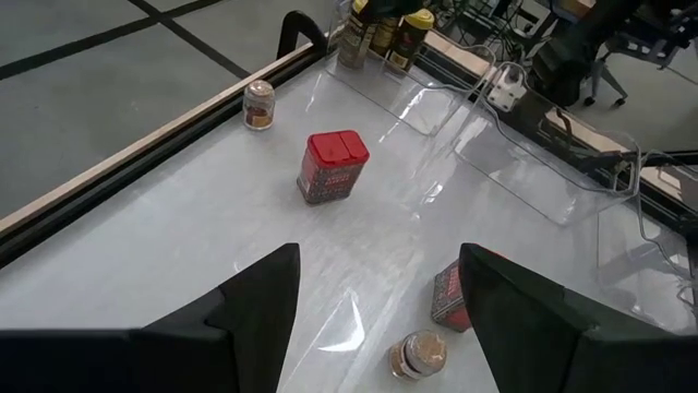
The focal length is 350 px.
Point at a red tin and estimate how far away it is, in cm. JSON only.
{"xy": [334, 165], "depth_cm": 39.2}
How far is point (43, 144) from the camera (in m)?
1.306
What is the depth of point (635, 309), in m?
0.502
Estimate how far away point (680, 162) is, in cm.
56.8
